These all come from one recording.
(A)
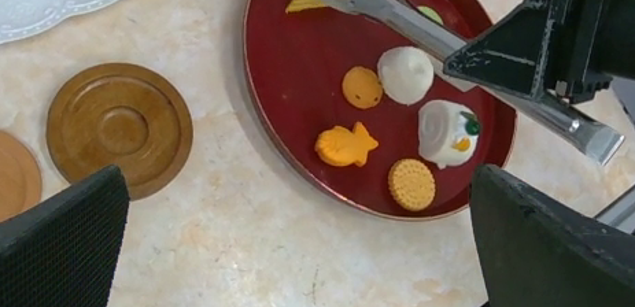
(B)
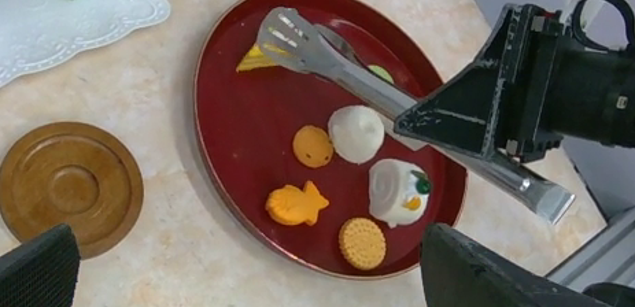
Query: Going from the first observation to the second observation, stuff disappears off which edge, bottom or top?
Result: bottom
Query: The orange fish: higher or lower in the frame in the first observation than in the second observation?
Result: higher
